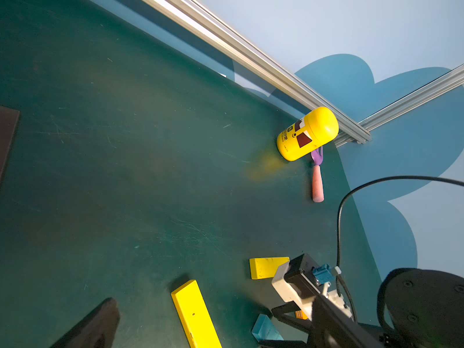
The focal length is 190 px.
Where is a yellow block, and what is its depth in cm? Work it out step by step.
Position in the image: (198, 325)
Endpoints: (181, 323), (208, 313)
Size in pixels = √((208 - 181)² + (323 - 313)²) = 29 px
Real size ≈ 3.1 cm
Depth = focal length · real size / size in pixels = 190 · 3.1 / 29 = 20.3 cm
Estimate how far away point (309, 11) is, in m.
0.34
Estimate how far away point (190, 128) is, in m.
0.32
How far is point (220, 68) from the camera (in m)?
0.41
